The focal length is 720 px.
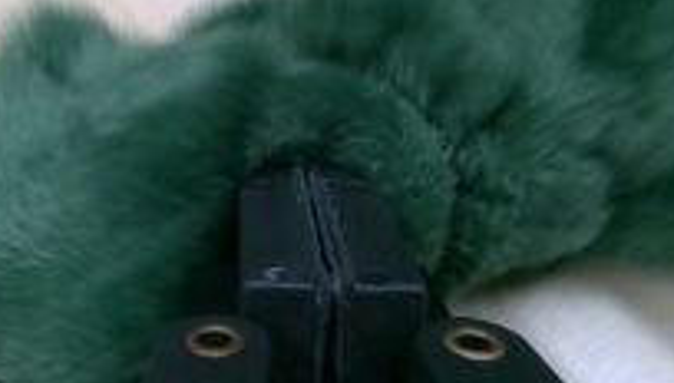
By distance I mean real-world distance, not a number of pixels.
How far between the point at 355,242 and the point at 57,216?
0.122 ft

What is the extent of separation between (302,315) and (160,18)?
0.10 meters

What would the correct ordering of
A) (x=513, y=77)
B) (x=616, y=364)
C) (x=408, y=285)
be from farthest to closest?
(x=616, y=364) → (x=513, y=77) → (x=408, y=285)

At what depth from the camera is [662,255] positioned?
136 millimetres

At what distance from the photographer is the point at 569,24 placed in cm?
11.7

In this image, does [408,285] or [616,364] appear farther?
[616,364]

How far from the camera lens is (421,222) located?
9.5 centimetres

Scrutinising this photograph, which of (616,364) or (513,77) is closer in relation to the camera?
(513,77)

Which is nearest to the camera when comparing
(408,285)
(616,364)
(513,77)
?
(408,285)

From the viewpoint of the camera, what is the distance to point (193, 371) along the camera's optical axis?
64 millimetres

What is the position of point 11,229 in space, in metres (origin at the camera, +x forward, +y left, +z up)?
(0.085, 0.041, -0.005)

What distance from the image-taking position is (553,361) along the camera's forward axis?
13.3 centimetres

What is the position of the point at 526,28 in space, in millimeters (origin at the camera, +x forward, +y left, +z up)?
(115, -29, 25)

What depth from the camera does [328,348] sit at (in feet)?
0.26

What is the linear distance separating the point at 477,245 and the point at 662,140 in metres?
0.04

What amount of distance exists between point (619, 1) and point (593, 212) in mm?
35

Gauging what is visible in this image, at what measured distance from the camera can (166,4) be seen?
6.29 inches

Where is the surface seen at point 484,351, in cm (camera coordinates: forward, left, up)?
(7.3, -1.4, -1.6)

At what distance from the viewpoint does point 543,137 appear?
10.1cm

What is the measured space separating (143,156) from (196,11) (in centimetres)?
7.9

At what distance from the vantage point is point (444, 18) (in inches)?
4.10
